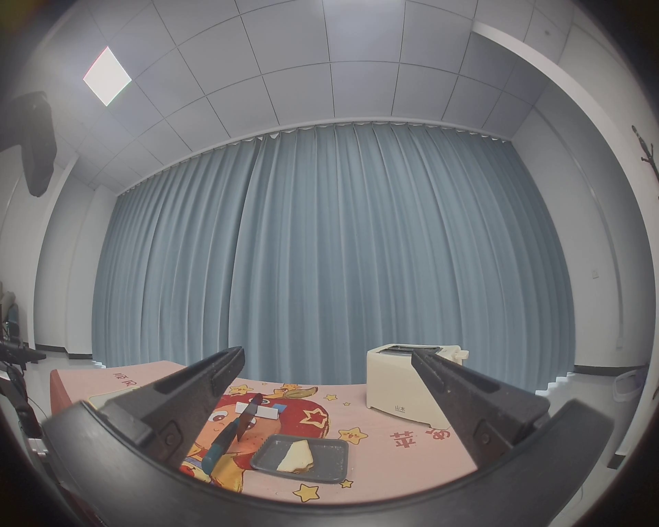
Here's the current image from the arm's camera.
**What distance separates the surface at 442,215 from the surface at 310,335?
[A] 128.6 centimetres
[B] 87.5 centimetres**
[A] 128.6 centimetres

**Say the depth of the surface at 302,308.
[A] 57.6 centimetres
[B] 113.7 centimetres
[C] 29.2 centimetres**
[B] 113.7 centimetres

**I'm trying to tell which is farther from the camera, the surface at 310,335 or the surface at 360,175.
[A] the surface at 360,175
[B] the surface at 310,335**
[A] the surface at 360,175

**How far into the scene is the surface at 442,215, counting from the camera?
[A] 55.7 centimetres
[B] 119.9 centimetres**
[B] 119.9 centimetres

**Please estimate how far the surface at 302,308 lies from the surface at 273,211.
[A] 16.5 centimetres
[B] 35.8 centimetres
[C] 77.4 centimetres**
[C] 77.4 centimetres

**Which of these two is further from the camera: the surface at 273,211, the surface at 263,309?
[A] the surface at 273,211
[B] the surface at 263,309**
[A] the surface at 273,211

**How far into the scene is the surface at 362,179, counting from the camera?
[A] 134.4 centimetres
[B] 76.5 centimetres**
[A] 134.4 centimetres

